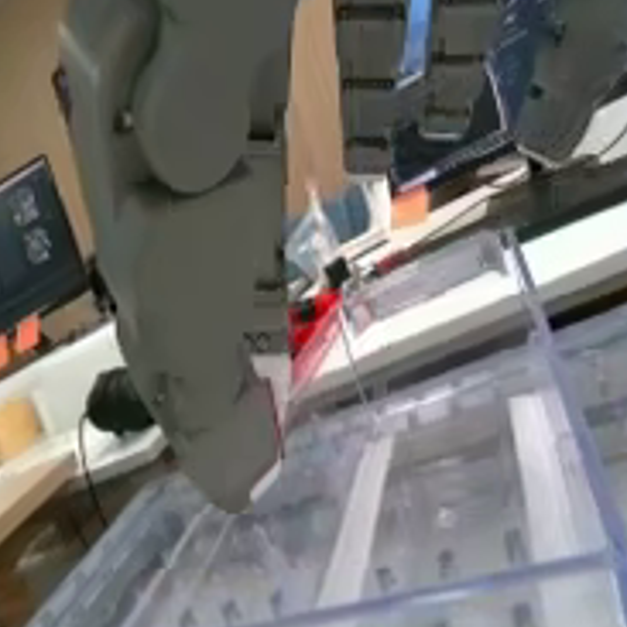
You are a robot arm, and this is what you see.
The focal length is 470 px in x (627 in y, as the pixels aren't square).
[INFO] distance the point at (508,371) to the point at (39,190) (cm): 151.5
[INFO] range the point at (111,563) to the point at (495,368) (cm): 24.9
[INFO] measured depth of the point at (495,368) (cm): 25.3
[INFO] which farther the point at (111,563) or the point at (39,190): point at (39,190)
